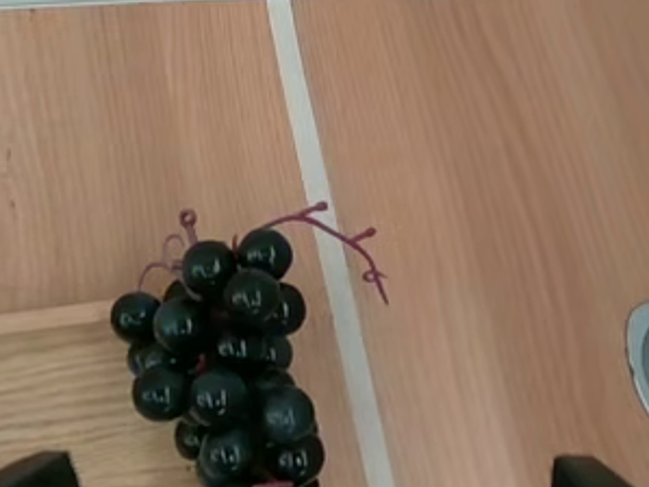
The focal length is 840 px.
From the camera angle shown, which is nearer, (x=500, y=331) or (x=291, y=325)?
(x=291, y=325)

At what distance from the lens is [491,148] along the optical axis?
427 mm

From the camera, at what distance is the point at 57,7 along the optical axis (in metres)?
0.413

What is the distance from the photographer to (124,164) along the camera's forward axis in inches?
15.51

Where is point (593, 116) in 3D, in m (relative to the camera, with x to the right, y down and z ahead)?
(0.145, -0.069, 0.443)

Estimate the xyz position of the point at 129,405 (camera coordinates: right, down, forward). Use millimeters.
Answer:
(-79, 67, 354)

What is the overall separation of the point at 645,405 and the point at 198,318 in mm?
225

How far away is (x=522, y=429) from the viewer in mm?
384

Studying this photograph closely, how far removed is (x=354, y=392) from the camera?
0.378 metres

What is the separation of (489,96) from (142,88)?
17.4cm

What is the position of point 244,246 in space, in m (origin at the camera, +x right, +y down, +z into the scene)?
(-0.029, 0.001, 0.317)

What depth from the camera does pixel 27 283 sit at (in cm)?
37.1

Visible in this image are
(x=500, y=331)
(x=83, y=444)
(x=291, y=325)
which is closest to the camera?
(x=291, y=325)

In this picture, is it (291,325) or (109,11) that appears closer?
(291,325)

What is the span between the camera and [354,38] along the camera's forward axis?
433mm

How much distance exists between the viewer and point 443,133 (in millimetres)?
425

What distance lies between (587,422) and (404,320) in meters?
0.100

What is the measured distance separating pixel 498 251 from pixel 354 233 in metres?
0.072

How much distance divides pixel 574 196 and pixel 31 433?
0.907ft

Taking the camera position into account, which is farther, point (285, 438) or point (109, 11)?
point (109, 11)

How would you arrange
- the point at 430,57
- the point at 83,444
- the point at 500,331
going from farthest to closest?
the point at 430,57 > the point at 500,331 > the point at 83,444

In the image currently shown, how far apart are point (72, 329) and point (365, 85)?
18.3 centimetres

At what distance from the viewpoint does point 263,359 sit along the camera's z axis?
32.1 cm
